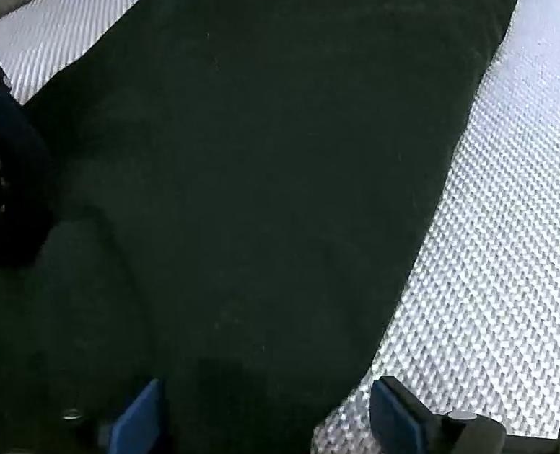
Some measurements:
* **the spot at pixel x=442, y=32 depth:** 0.246 m.
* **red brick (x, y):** No red brick in view.
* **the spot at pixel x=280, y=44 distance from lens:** 0.244 m.
